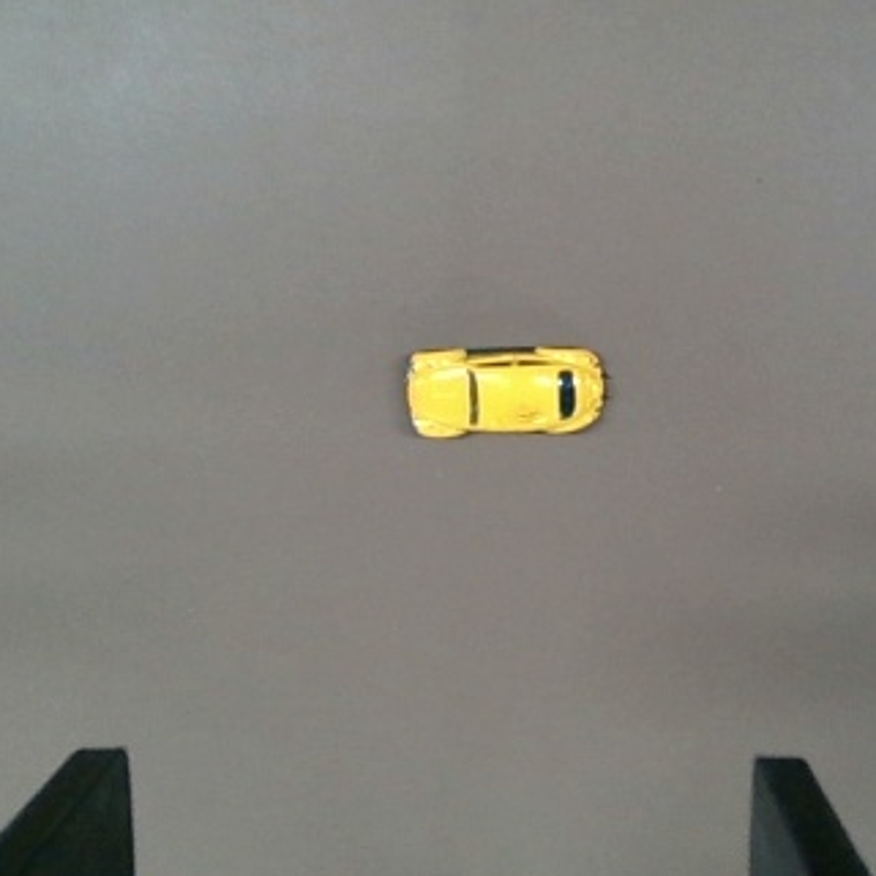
Say whether the arm needs to shift left or right to align with the yellow beetle car at <528, 388>.
Right.
What's the remaining forward stroke to the yellow beetle car at <528, 388> in centimetres? Roughly is fine. Write numbers in words.
Forty centimetres.
